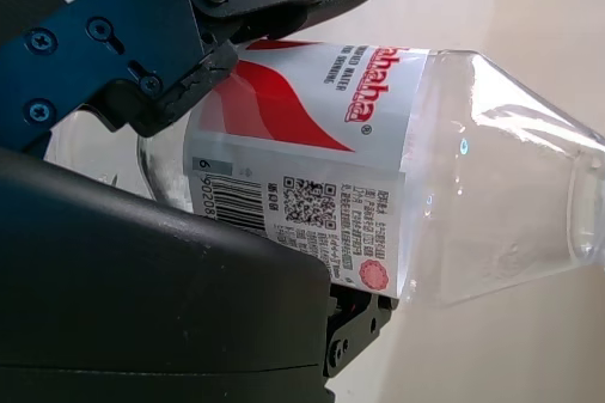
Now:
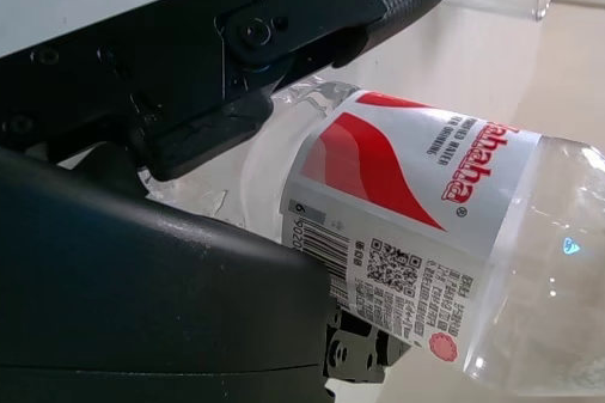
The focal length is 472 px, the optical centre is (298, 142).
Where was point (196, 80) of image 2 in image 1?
moved
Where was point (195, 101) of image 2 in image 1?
moved
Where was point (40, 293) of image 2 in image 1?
on the gripper
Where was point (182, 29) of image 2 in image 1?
moved
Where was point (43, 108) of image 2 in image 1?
moved
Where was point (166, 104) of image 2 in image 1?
moved
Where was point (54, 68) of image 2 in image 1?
on the gripper
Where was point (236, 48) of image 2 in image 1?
moved
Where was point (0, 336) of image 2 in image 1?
on the gripper
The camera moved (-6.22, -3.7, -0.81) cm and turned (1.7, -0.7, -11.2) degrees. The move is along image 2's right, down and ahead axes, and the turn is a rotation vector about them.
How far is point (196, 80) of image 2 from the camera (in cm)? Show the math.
In image 1: it moved, so can't triangulate
Estimated depth ≈ 7.9 cm
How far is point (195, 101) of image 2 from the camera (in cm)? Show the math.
In image 1: it moved, so can't triangulate
Estimated depth ≈ 7.9 cm
